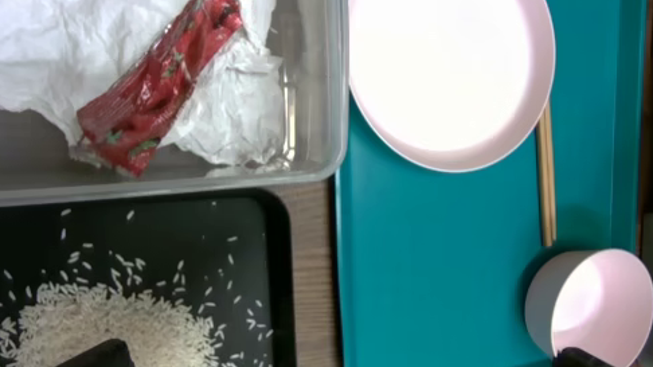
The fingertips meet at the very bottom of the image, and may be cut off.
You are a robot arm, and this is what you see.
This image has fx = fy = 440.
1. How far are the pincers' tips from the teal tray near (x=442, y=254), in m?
About 0.292 m straight-line.
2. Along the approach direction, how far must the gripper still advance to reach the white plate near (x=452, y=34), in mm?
311 mm forward.
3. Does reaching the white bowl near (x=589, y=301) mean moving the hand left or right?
I'd say right.
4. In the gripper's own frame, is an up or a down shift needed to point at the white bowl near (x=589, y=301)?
It's down.
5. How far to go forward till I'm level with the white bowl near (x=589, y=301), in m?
About 0.267 m.
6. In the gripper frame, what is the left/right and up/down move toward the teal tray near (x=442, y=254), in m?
Go 0.084 m right and 0.127 m down.
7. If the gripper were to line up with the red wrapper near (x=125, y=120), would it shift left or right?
Pretty sure it's left.
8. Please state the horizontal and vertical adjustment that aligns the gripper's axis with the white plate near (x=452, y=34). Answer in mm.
You'd move 88 mm right and 45 mm up.
